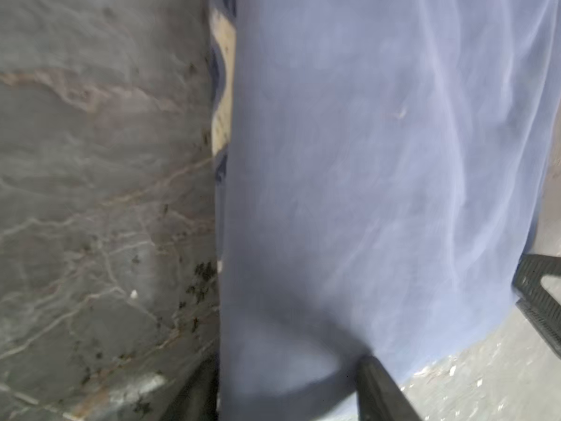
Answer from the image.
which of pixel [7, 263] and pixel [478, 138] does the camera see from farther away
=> Pixel [478, 138].
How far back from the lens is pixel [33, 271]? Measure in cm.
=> About 6.8 centimeters.
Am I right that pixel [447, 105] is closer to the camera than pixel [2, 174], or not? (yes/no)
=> No.
